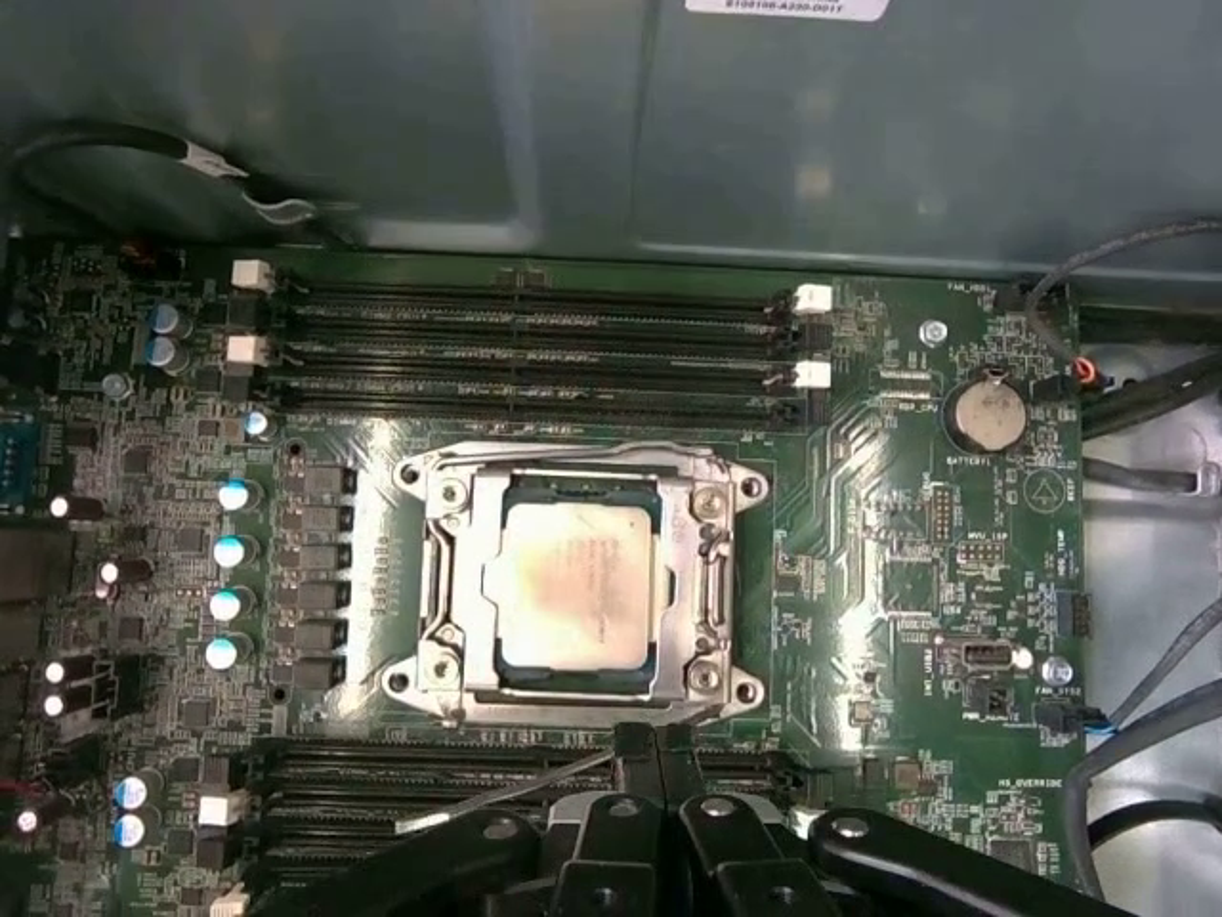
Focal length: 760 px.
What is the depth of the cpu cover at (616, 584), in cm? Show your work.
Physical size ~ 8.3 cm
Edges: (423, 579), (732, 588)
Size in the image = sqrt((732 - 423)**2 + (588 - 579)**2) = 309 px
Distance from the camera = focal length * physical size / size in the image = 760 * 8.3 / 309 = 20.4 cm
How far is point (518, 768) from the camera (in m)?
0.20
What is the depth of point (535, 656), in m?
0.20
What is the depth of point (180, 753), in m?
0.20
